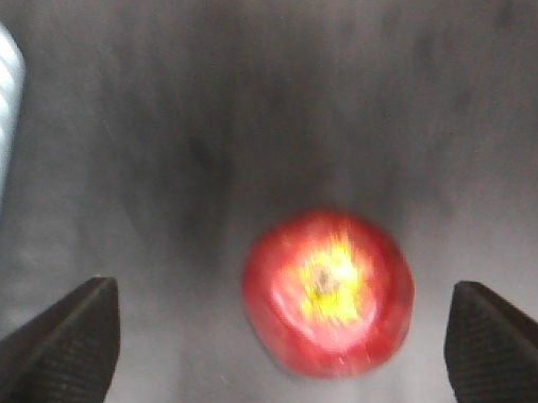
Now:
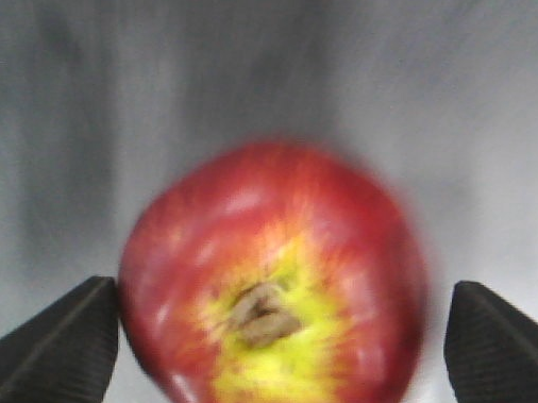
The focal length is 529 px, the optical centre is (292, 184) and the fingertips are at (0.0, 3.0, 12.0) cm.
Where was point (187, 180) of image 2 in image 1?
[284, 224]
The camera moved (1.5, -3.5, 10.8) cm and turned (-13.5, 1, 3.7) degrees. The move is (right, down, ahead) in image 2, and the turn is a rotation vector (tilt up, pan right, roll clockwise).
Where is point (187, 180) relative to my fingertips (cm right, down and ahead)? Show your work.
Same point in image 1: (284, 224)
Lens distortion: small
Corrected for the turn = (284, 224) rotated by (13.5, -1, -3.7) degrees = (273, 99)
Shift in x = 273 − 187 = 86 px
Pixels from centre = 273 − 292 = -19 px
Depth = (focal length × move right − pixels from centre × move ahead) ÷ shift = (529 × 1.5 − (-19) × 10.8) ÷ 86 = (793.5 − (-205.2)) ÷ 86 = 998.7 ÷ 86 = 11.6 cm
Right of the camera = (x − centre x) × depth ÷ focal length = (187 − 292) × 11.6 ÷ 529 = -2.3 cm
Down from the camera = (y − centre y) × depth ÷ focal length = (180 − 184) × 11.6 ÷ 529 = -0.1 cm
Offset = (right, down, depth) − fingertips = (-2.3, -0.1, 11.6) − (0.0, 3.0, 12.0) = (-2.3, -3.1, -0.4) cm
Would the fingertips close on that exact spot? no
